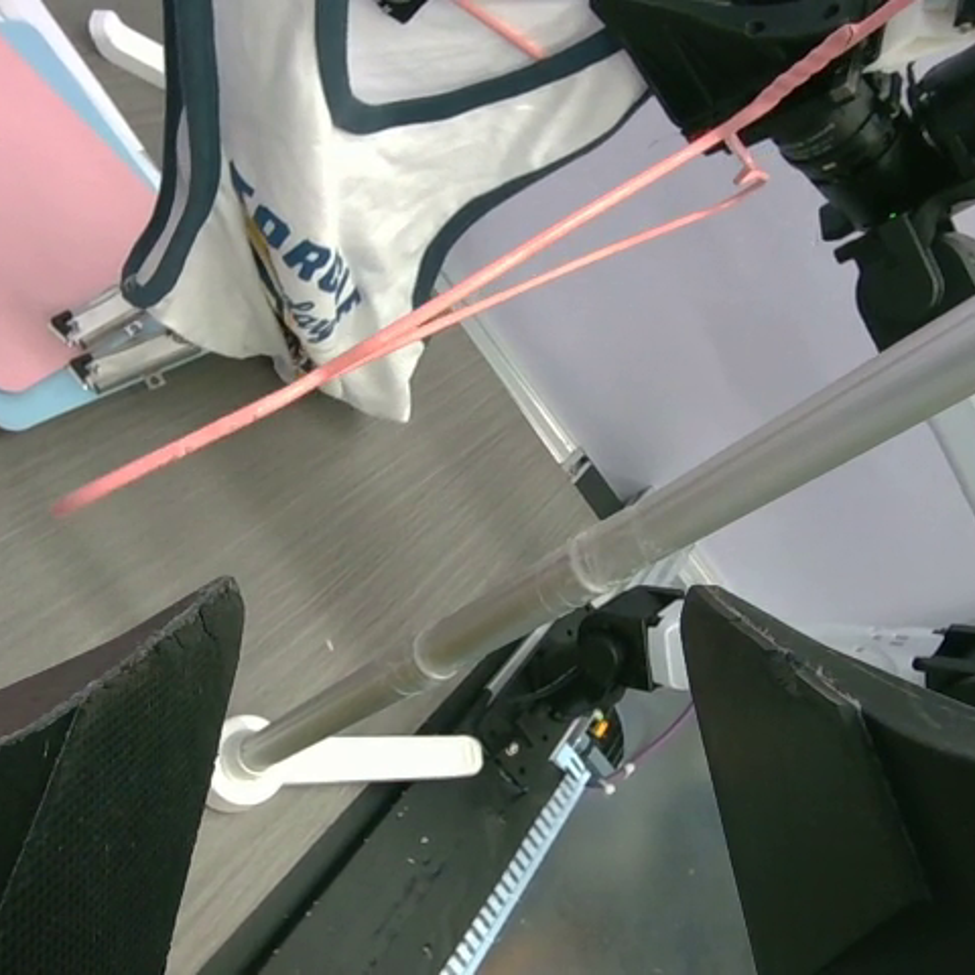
Query: How far should the hand move laterally to line up with the white cloth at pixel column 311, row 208? Answer in centimeters. No need to be exact.
Result: 8 centimetres to the left.
Query: How far forward until the jaws are level with the white cloth? Answer in centimeters. No need to be exact.
Result: It's 28 centimetres.
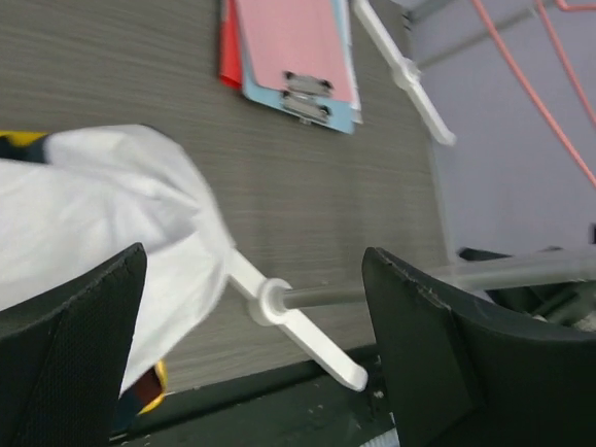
Query: How far should the hand move laterally to line up with the white cloth at pixel column 23, row 228? Answer in centimeters. No need to be exact.
Result: 16 centimetres to the left.
Query: How far forward until the jaws are level with the white cloth at pixel column 23, row 228? Answer in centimeters. No need to be exact.
Result: It's 8 centimetres.
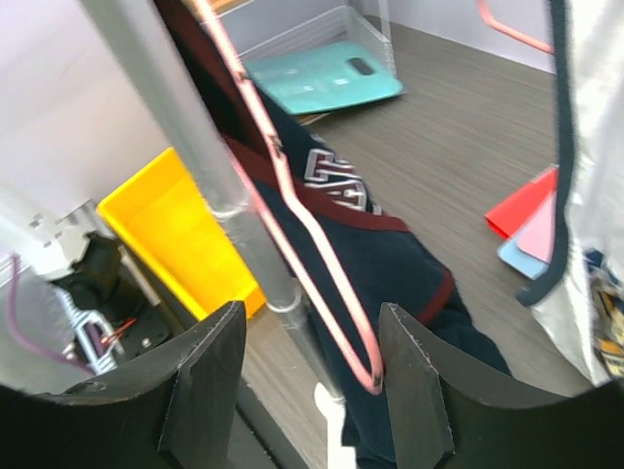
Query: How far should the hand move laterally to line up with the navy fabric at pixel column 387, row 262? Answer in centimeters. No need to be exact.
Result: 6 centimetres to the right.
Query: How far forward until the jaws are level with the navy fabric at pixel column 387, row 262? Answer in centimeters. No need to be exact.
Result: It's 16 centimetres.
